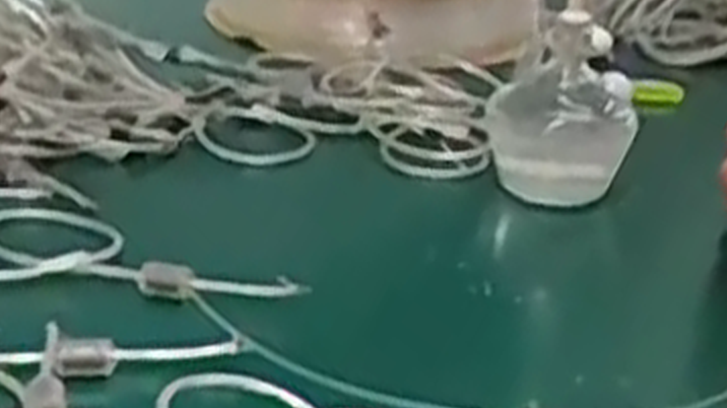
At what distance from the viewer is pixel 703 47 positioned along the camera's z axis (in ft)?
4.016

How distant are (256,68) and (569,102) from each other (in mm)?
262

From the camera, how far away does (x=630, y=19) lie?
1.187 m

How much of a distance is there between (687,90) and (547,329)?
31.3cm

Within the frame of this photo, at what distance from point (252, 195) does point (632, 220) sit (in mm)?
244

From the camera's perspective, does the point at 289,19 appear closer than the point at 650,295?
No

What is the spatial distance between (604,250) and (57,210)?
0.349 m

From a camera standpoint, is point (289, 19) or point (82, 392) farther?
point (289, 19)

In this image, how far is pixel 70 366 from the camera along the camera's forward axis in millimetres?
626

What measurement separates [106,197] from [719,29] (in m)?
0.600

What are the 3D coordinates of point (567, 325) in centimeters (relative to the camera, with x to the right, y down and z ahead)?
(12.7, 7.6, 90.4)

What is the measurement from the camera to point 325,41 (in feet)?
3.717

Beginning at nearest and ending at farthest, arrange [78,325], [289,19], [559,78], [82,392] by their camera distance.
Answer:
[82,392]
[78,325]
[559,78]
[289,19]

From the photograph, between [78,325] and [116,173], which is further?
[116,173]

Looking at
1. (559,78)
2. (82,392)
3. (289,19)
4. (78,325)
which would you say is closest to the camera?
(82,392)

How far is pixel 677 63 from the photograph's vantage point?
47.59 inches

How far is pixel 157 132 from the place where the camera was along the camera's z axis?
0.892 meters

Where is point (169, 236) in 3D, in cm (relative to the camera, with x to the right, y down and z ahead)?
(-12.2, 2.0, 89.8)

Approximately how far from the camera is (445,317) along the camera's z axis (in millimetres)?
925

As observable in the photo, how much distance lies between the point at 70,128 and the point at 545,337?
32.4 cm

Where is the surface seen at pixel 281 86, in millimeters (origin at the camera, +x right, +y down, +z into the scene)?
(-56, -80, 972)

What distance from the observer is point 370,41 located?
1102 mm

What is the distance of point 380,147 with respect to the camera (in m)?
0.935
